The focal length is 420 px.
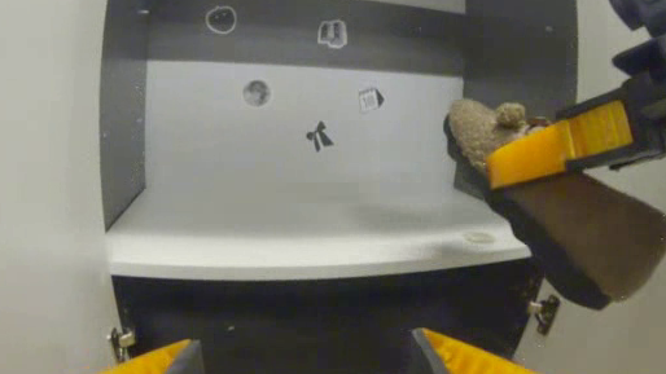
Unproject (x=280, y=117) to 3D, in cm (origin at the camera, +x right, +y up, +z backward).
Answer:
(-7.3, 11.1, -56.7)

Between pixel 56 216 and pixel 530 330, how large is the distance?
0.517 metres

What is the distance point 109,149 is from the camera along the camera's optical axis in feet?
1.189

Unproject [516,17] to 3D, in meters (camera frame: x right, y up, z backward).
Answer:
(0.253, 0.248, -0.474)

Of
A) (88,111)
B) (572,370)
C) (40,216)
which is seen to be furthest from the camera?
(572,370)

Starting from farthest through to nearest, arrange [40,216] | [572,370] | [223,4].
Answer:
[223,4]
[572,370]
[40,216]

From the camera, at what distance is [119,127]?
1.292 ft

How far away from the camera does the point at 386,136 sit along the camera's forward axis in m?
0.607

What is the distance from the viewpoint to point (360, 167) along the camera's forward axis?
61.1 cm

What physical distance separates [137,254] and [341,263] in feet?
0.576

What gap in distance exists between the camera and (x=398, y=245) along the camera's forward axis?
40.3 cm

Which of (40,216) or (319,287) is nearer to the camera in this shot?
(40,216)

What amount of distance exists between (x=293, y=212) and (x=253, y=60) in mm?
246

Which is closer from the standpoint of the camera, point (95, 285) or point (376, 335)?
point (95, 285)

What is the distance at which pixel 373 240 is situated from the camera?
1.356ft

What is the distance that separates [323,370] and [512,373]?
419 millimetres

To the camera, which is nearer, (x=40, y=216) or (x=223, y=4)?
(x=40, y=216)

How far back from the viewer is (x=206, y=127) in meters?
0.548

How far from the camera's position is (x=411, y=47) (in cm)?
57.9

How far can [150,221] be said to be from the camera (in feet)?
1.335

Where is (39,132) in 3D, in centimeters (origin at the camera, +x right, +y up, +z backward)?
(-16.5, 3.0, -18.9)

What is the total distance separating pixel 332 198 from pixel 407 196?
11.6cm

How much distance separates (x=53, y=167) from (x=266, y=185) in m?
0.384
